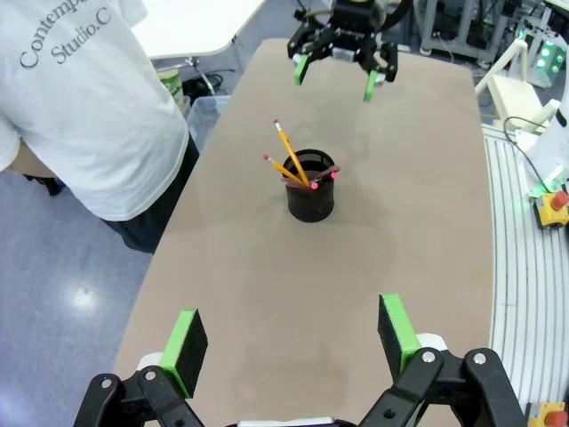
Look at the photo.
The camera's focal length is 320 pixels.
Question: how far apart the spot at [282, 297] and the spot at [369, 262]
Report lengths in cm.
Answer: 15.3 centimetres

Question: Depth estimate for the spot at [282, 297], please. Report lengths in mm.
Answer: 505 millimetres

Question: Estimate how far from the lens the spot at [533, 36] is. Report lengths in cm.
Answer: 167.7 centimetres

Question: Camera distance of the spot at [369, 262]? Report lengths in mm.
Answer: 518 millimetres

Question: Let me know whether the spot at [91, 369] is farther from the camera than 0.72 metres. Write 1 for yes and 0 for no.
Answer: 1

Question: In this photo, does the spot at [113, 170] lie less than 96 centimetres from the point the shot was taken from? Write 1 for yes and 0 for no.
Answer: 1

